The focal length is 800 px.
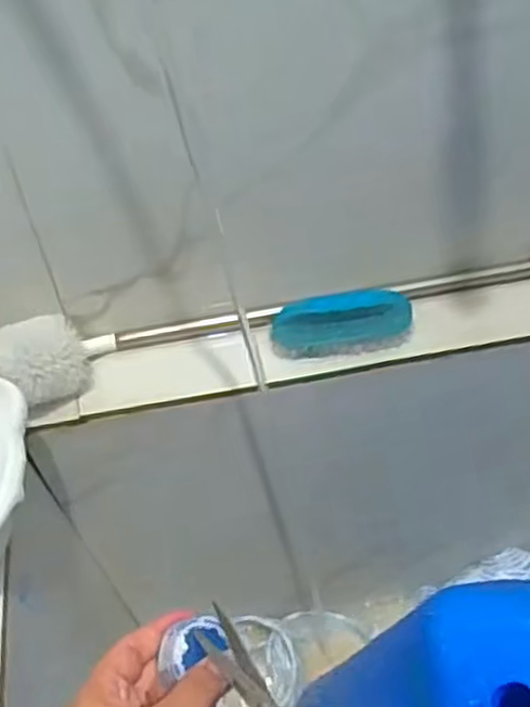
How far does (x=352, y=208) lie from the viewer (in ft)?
2.239

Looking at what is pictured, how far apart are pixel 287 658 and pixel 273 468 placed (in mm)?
287

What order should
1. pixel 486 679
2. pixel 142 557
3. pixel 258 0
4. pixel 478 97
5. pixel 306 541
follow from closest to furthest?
pixel 486 679
pixel 258 0
pixel 478 97
pixel 142 557
pixel 306 541

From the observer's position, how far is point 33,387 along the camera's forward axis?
0.657m

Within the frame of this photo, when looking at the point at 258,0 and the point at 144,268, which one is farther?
the point at 144,268

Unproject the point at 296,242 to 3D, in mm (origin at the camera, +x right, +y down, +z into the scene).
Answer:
(27, -94, 689)

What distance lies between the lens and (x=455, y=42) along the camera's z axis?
2.002 ft

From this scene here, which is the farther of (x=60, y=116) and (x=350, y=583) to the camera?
(x=350, y=583)

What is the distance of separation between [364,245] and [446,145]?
0.104m

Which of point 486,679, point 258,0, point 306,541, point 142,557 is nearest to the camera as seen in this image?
point 486,679

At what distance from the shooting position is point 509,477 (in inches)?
35.46

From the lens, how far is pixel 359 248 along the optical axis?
703 mm

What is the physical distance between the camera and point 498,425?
0.860 meters

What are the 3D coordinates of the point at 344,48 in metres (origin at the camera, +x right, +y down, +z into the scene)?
(0.058, -0.222, 0.604)

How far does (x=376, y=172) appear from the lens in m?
0.670

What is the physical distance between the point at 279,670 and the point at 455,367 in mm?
422

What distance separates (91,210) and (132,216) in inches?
1.29

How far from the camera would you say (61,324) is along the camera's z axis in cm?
69.6

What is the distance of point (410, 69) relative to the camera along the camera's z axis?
0.620m

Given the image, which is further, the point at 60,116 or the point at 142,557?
the point at 142,557

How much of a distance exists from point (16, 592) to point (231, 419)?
23.5 centimetres

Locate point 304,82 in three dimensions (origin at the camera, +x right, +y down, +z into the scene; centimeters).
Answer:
(2.9, -20.1, 61.4)

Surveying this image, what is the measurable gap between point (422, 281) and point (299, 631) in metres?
0.463
